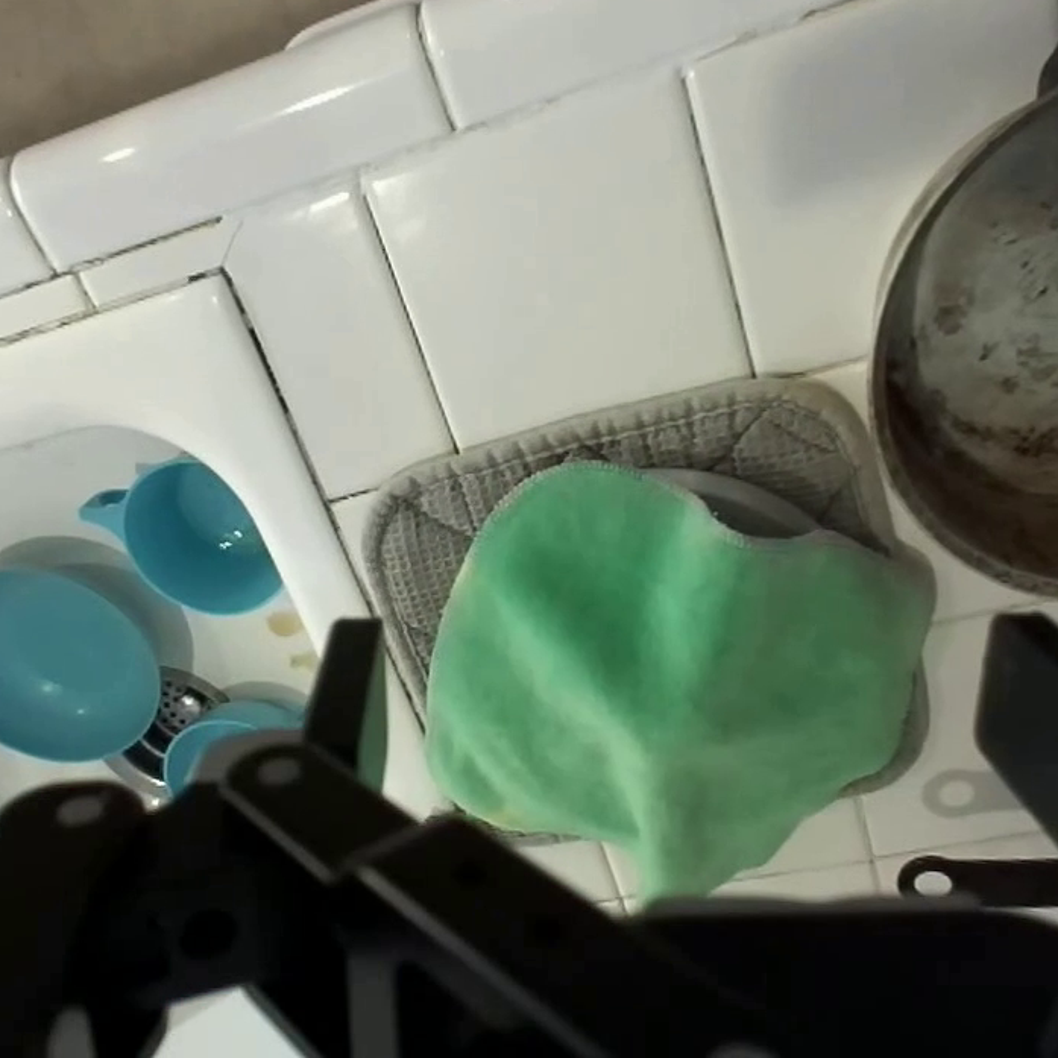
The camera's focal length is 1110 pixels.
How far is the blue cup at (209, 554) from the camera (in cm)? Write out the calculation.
Actual span: about 9.5 cm
Edge pixels: (134, 482), (261, 604)
Apparent span = sqrt((261 - 134)^2 + (604 - 482)^2) = 176 px
Distance = focal length * actual span / apparent span = 1110 * 9.5 / 176 = 59.9 cm
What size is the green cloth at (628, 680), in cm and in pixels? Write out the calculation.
Actual span: about 17.5 cm
Edge pixels: (442, 623), (887, 761)
Apparent span = sqrt((887 - 442)^2 + (761 - 623)^2) = 466 px
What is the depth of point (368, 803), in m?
0.109
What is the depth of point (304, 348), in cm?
40.2
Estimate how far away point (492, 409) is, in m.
0.405
